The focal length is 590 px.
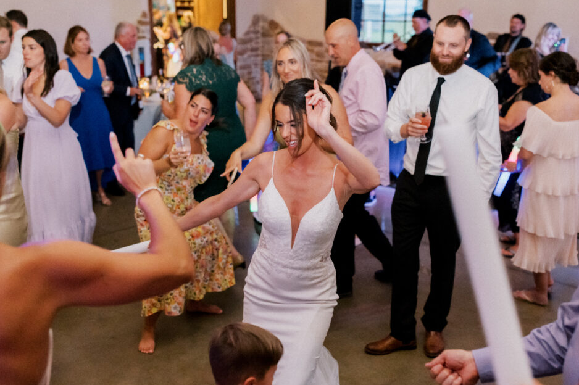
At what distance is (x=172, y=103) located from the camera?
4.71m

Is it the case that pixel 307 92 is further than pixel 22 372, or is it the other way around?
pixel 307 92

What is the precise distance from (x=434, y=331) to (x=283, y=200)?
4.44ft

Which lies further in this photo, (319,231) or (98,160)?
(98,160)

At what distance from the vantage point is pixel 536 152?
11.9 ft

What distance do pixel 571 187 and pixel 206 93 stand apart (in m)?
2.28

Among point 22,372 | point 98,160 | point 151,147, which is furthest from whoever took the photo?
point 98,160

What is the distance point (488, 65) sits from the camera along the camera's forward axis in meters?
6.24

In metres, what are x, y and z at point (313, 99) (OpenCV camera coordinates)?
(0.09, -0.34, 2.16)

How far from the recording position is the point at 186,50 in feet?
13.0

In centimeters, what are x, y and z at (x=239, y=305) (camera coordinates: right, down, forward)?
(-31, 71, 370)

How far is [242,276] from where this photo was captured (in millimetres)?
4140

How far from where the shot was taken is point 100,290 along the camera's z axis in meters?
1.03

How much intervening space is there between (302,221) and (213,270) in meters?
1.29

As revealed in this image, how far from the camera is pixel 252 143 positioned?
136 inches

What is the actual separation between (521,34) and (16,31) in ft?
18.0

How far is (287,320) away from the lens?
7.63 ft

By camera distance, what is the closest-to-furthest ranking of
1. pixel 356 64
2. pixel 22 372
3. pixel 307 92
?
1. pixel 22 372
2. pixel 307 92
3. pixel 356 64

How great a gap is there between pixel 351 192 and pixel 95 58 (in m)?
3.98

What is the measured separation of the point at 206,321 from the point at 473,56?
4312 millimetres

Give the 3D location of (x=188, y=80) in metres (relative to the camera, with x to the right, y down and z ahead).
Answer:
(-0.66, -0.73, 3.86)

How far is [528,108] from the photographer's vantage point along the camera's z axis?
4.00 m

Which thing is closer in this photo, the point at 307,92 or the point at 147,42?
the point at 307,92
